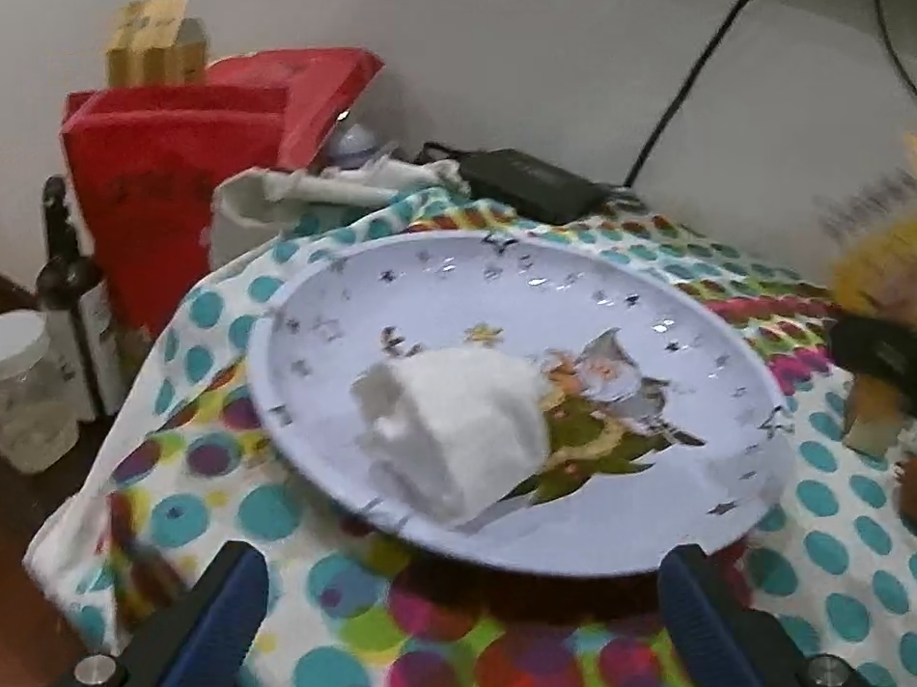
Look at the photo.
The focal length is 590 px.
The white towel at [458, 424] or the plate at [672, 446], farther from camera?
the plate

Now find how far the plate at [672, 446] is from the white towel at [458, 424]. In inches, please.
4.7 in

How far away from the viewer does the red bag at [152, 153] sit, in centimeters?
35.6 cm

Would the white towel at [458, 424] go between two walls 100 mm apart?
yes

